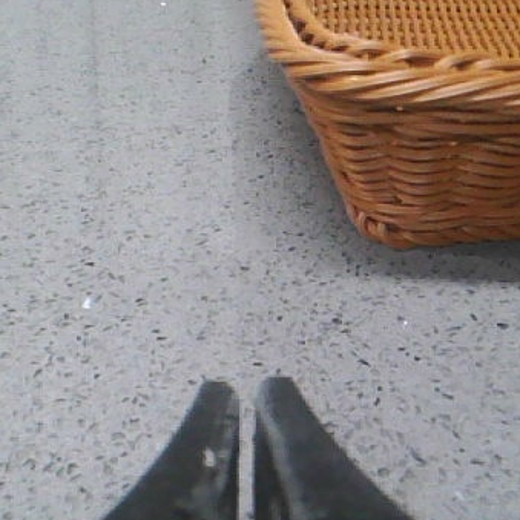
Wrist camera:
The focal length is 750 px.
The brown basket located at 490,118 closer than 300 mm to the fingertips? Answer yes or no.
yes
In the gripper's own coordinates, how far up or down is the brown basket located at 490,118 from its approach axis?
up by 38 mm
